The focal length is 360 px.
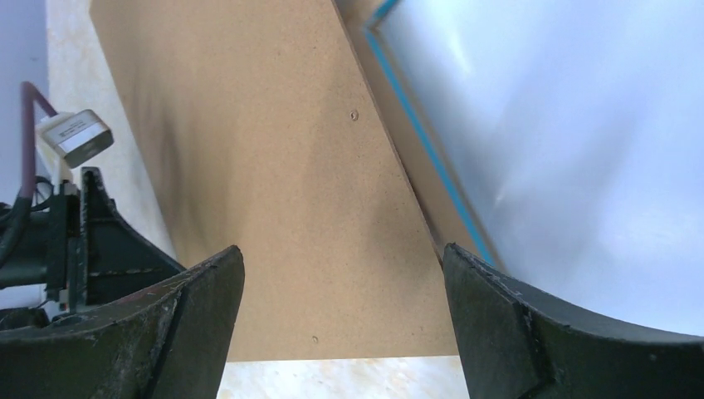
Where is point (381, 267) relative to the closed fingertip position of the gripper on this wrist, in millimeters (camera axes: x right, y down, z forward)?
(20, 15, 49)

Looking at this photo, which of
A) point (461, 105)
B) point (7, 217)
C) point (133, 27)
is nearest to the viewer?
point (461, 105)

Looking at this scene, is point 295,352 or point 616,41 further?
point 295,352

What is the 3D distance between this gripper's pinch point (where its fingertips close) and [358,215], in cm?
5.5

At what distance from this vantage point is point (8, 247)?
24.8 centimetres

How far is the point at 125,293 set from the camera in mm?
256

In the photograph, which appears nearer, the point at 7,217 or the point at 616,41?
the point at 616,41

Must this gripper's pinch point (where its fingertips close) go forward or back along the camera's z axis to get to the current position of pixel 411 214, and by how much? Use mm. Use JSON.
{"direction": "forward", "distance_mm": 31}

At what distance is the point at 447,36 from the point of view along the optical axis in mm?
180

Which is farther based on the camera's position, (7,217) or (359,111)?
(7,217)

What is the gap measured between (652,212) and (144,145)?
41.3 cm

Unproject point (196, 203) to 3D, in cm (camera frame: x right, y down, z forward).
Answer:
(-14.0, 0.1, 32.2)

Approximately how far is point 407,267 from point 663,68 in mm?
134

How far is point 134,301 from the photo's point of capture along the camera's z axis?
8.8 cm

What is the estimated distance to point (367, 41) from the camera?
0.19 meters

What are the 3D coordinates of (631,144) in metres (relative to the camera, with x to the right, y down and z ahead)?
(0.114, -0.024, 0.145)

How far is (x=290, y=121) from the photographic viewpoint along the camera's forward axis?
222mm

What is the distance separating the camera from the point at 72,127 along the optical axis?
0.28 meters

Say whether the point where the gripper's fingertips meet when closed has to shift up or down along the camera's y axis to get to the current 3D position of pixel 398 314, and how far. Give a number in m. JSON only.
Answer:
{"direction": "down", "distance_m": 0.041}

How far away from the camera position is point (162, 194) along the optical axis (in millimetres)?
364

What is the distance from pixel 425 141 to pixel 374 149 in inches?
1.08

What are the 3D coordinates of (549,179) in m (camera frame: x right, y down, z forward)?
(0.091, -0.010, 0.164)

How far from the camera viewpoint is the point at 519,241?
177 mm

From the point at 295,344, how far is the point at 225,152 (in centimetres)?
15.3

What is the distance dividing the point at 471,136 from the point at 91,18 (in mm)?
443

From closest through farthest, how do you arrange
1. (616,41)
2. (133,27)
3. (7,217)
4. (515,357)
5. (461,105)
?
1. (515,357)
2. (616,41)
3. (461,105)
4. (7,217)
5. (133,27)

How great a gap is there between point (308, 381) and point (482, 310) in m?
0.23
